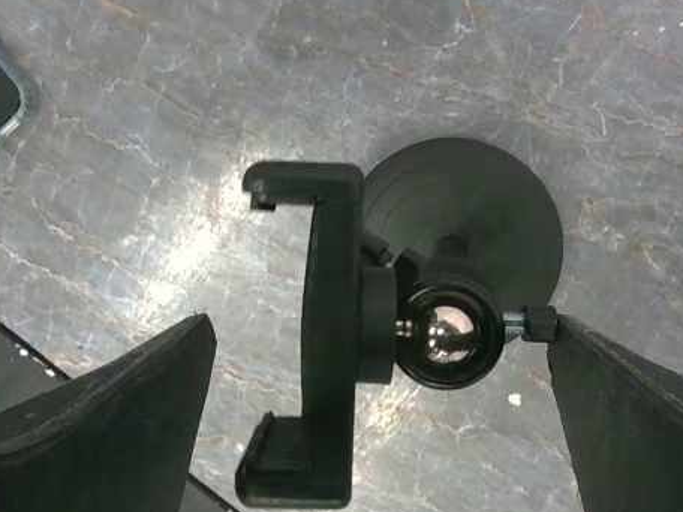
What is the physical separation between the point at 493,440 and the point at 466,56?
0.20m

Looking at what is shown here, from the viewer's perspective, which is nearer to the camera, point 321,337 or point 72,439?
point 72,439

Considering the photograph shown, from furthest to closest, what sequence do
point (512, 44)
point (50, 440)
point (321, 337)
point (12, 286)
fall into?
point (12, 286) → point (512, 44) → point (321, 337) → point (50, 440)

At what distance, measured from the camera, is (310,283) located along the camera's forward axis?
138 millimetres

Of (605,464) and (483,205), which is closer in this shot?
(605,464)

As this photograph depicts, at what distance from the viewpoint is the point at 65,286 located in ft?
1.10

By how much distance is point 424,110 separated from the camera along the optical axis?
0.30 metres

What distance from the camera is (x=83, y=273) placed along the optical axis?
0.33 meters

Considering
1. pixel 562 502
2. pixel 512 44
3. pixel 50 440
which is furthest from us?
pixel 562 502

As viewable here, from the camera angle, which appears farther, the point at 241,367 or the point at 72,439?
the point at 241,367

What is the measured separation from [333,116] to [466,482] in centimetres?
21.0

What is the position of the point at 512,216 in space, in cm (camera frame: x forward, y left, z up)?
(28.8, -8.6, 2.0)

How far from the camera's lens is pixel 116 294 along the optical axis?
0.33 metres

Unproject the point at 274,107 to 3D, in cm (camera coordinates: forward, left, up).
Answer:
(30.7, 3.4, 7.8)

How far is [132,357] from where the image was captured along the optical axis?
11.8cm

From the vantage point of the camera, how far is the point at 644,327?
0.964 feet

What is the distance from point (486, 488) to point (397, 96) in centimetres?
21.6

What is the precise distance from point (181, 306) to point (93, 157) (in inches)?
3.66

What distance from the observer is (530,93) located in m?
0.29

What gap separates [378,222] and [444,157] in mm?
46

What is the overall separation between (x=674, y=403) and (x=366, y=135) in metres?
0.24

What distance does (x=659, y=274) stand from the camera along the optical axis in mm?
290

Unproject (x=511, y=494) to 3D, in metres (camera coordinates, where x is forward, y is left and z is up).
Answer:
(0.314, -0.093, -0.131)
